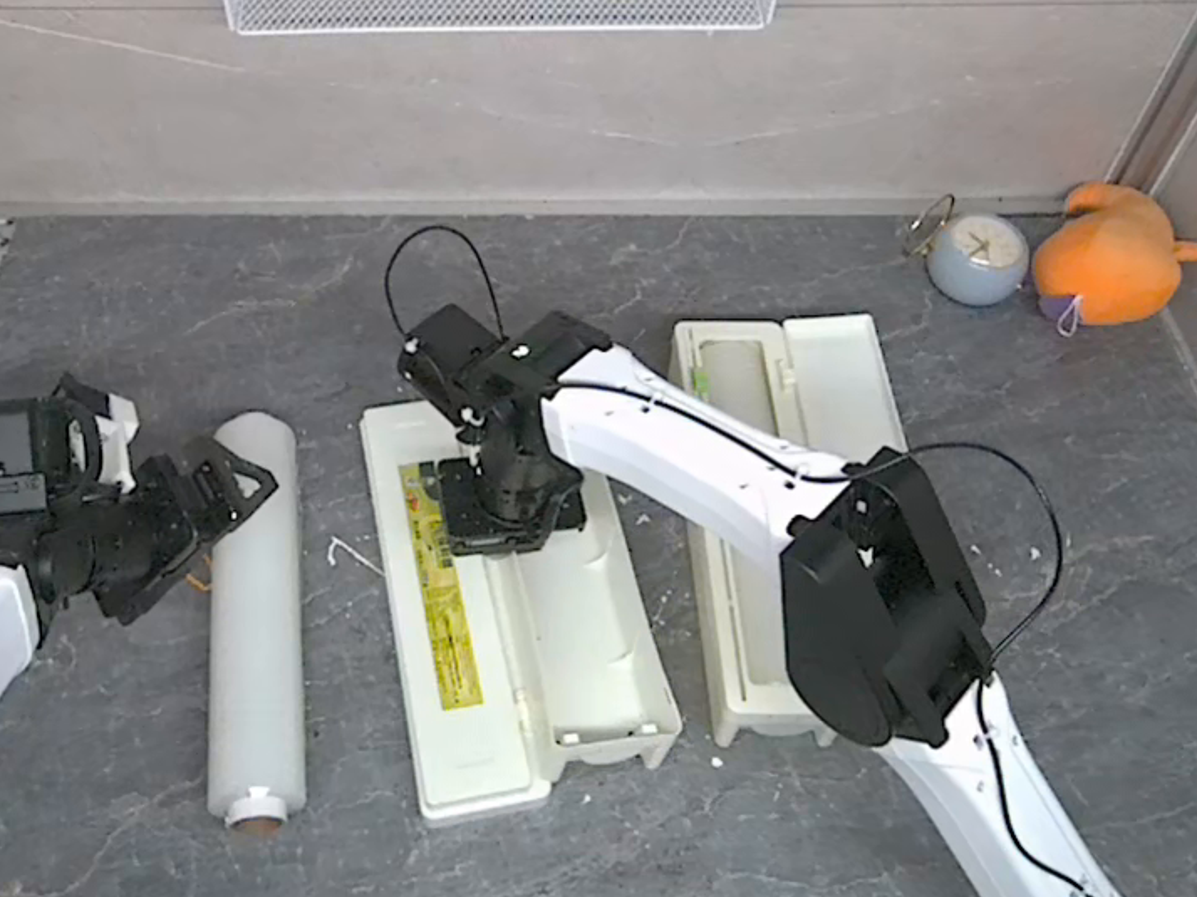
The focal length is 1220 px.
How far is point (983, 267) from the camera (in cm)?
113.6
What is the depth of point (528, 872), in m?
0.83
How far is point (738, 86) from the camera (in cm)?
115.6
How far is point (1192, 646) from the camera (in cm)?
93.7
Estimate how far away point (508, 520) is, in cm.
86.2
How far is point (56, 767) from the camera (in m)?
0.88
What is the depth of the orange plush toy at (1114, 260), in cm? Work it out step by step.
Physical size ≈ 11.5 cm
Endpoints: (1062, 216), (1166, 304)
Size in pixels = √((1166 - 1062)² + (304 - 216)²) = 136 px
Distance from the camera = focal length × physical size / size in pixels = 1220 × 11.5 / 136 = 103.2 cm
